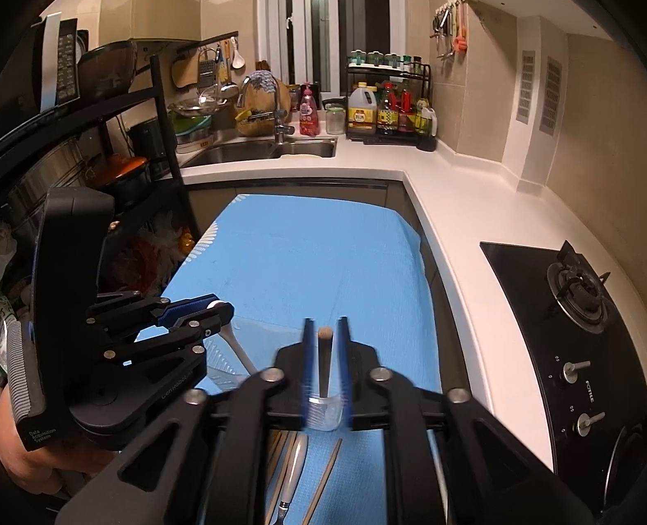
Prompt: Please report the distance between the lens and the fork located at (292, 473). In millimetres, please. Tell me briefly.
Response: Estimated at 218 mm.

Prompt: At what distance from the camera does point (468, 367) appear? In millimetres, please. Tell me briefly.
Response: It's 298 mm away.

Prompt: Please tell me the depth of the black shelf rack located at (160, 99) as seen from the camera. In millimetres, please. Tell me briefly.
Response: Roughly 579 mm from the viewpoint.

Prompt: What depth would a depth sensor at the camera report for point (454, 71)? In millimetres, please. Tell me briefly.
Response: About 658 mm.

